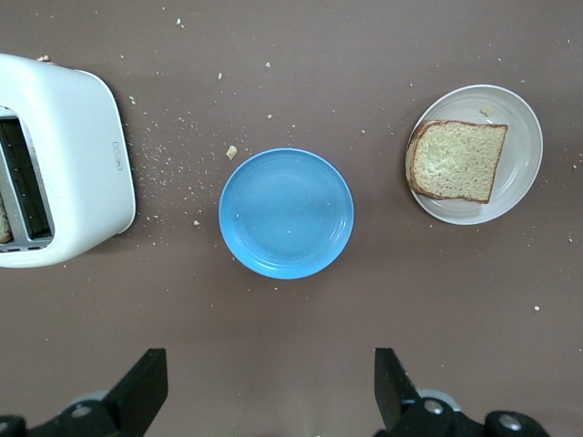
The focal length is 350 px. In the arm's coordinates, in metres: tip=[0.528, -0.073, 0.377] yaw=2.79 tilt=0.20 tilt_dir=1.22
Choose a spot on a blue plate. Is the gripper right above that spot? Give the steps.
Blue plate: pixel (286, 208)
Going straight down, the gripper lands at: (287, 192)
Offset right in the picture ~ -0.001 m
Offset up in the picture ~ -0.025 m
Picture right, in the arm's axes = (cos(yaw), sin(yaw)) = (cos(2.79), sin(2.79)) = (-0.939, 0.344)
Picture up, in the arm's axes = (-sin(yaw), cos(yaw)) = (-0.344, -0.939)
Move = offset right * picture right + offset up * picture up = -0.001 * (-0.939, 0.344) + (-0.025) * (-0.344, -0.939) = (0.010, 0.023) m
Goal = tip + move = (0.528, -0.073) + (0.010, 0.023) = (0.538, -0.050) m
Length of the move = sqrt(0.010**2 + 0.023**2) = 0.025 m
Lined up (within 0.02 m)? 0.025 >= 0.02, so no
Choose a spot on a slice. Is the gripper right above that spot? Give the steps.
Slice: pixel (452, 158)
Going straight down, the gripper lands at: (287, 192)
Offset right in the picture ~ 0.232 m
Offset up in the picture ~ 0.048 m
Picture right, in the arm's axes = (cos(yaw), sin(yaw)) = (cos(2.79), sin(2.79)) = (-0.939, 0.344)
Picture up, in the arm's axes = (-sin(yaw), cos(yaw)) = (-0.344, -0.939)
Move = offset right * picture right + offset up * picture up = 0.232 * (-0.939, 0.344) + 0.048 * (-0.344, -0.939) = (-0.234, 0.035) m
Goal = tip + move = (0.528, -0.073) + (-0.234, 0.035) = (0.294, -0.038) m
Length of the move = sqrt((-0.234)**2 + 0.035**2) = 0.237 m
Lined up (within 0.02 m)? 0.237 >= 0.02, so no
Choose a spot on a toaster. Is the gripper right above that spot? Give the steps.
Toaster: pixel (67, 193)
Going straight down, the gripper lands at: (287, 192)
Offset right in the picture ~ -0.229 m
Offset up in the picture ~ 0.037 m
Picture right, in the arm's axes = (cos(yaw), sin(yaw)) = (cos(2.79), sin(2.79)) = (-0.939, 0.344)
Picture up, in the arm's axes = (-sin(yaw), cos(yaw)) = (-0.344, -0.939)
Move = offset right * picture right + offset up * picture up = -0.229 * (-0.939, 0.344) + 0.037 * (-0.344, -0.939) = (0.202, -0.114) m
Goal = tip + move = (0.528, -0.073) + (0.202, -0.114) = (0.730, -0.187) m
Length of the move = sqrt(0.202**2 + (-0.114)**2) = 0.232 m
Lined up (within 0.02 m)? 0.232 >= 0.02, so no
